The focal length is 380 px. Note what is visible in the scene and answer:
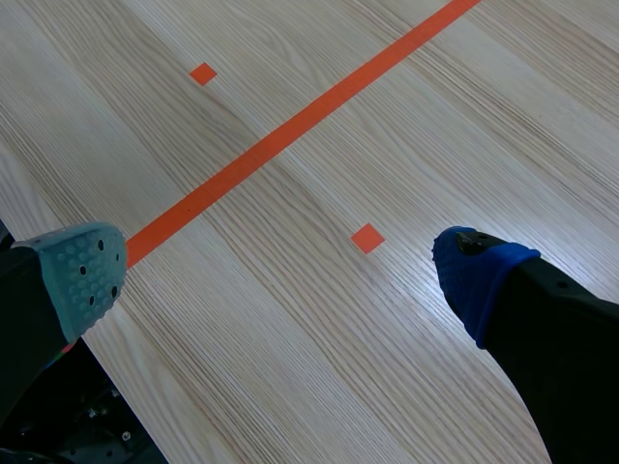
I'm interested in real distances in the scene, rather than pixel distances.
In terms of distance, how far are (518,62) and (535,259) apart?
35.9 cm

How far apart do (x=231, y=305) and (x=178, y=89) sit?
20.7cm

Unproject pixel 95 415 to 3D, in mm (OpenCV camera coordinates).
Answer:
(-245, 207, 416)

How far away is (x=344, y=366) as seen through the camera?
270mm

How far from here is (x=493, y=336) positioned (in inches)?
3.64

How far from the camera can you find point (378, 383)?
0.876 feet

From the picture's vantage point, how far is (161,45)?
0.363 metres

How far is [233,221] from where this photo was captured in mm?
305

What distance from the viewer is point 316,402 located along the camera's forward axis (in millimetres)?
262

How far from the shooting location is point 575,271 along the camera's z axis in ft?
0.972

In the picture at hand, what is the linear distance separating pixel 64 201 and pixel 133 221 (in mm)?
63

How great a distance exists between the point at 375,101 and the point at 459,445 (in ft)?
0.930

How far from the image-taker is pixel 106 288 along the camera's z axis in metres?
0.099

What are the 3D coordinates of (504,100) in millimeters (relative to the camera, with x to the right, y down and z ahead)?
(176, -121, 349)

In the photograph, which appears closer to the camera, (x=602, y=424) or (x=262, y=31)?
(x=602, y=424)

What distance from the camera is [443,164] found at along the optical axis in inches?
12.81

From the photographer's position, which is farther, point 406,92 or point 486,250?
point 406,92

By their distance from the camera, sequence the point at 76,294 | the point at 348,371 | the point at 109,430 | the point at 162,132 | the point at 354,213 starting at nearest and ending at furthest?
the point at 76,294 → the point at 348,371 → the point at 354,213 → the point at 162,132 → the point at 109,430

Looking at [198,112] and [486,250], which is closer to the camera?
[486,250]

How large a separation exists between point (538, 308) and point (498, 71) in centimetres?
35.6

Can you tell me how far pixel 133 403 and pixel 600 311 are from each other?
28.3cm

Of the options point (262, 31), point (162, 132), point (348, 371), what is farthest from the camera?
point (262, 31)

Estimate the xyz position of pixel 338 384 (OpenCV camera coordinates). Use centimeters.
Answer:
(1.7, 10.9, 26.6)
